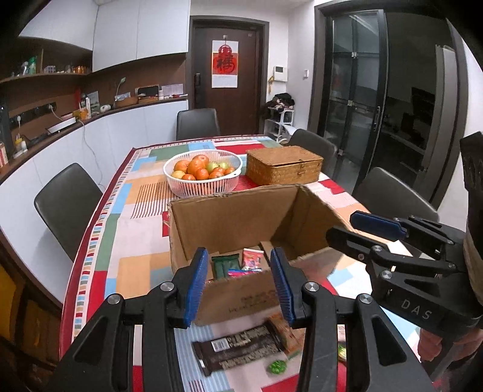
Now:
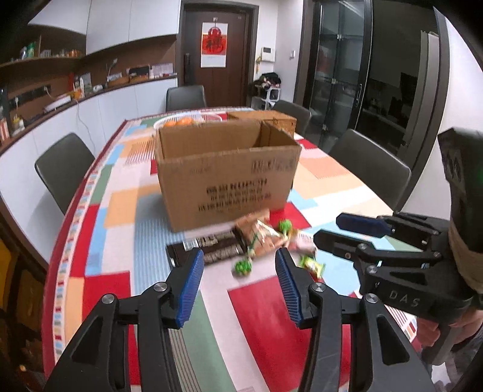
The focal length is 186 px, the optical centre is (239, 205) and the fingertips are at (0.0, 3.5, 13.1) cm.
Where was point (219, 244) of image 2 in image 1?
[252, 344]
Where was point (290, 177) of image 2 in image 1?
[332, 265]
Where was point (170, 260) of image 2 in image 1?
[199, 361]
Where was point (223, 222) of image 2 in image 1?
[254, 313]
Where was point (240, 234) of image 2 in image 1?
[274, 330]
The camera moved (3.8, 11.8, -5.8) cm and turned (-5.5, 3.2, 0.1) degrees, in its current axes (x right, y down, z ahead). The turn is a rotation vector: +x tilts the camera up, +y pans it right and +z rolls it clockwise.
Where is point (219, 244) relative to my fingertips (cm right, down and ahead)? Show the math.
Same point in image 1: (252, 344)
Lens distortion: too large to triangulate
Depth ≈ 29.1 cm
Right of the camera ≈ -3.2 cm
Down from the camera ≈ 6.3 cm
Offset = (right, down, depth) - fingertips = (-3.2, 6.3, 29.1) - (0.0, 3.5, 13.1) = (-3.2, 2.8, 16.0) cm
Between the fingers? no
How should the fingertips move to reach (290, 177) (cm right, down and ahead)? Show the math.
Same point in image 1: (332, 265)
Lens distortion: too large to triangulate
Depth ≈ 31.9 cm
Right of the camera ≈ 9.2 cm
Down from the camera ≈ -5.0 cm
Offset = (right, down, depth) - fingertips = (9.2, -5.0, 31.9) - (0.0, 3.5, 13.1) = (9.2, -8.5, 18.8) cm
Between the fingers? no
